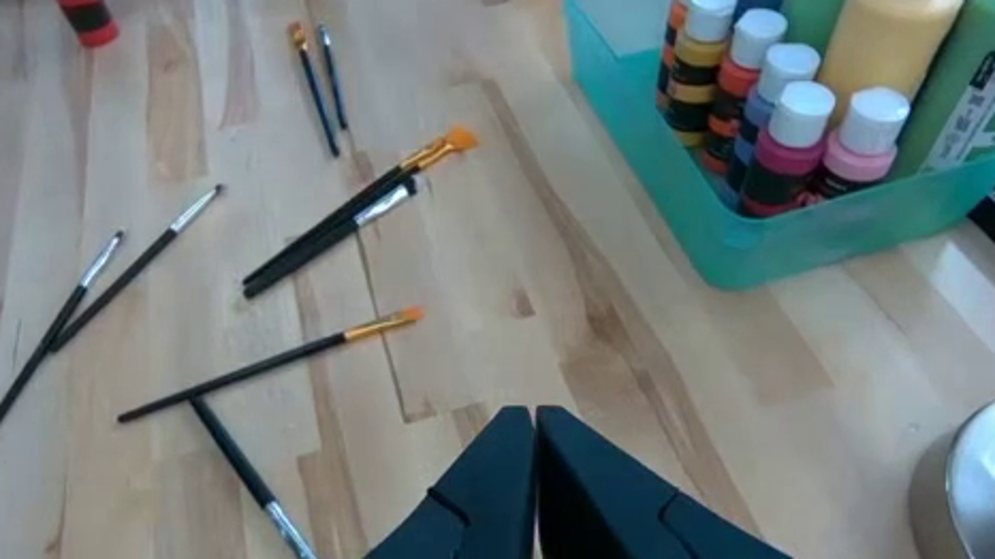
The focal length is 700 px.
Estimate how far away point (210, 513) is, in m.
0.336
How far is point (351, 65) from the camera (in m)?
0.545
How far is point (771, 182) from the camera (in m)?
0.369
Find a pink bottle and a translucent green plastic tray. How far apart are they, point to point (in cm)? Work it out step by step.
Pink bottle: pixel (861, 144), depth ≈ 33.3 cm
Translucent green plastic tray: pixel (748, 252), depth ≈ 36.2 cm
Offset in the image plane ≈ 6.7 cm
Depth offset = 36.2 − 33.3 = 2.9 cm
Straight-line distance = √(offset in the image plane² + depth offset²) = √(6.7² + 2.9²) = 7.3 cm
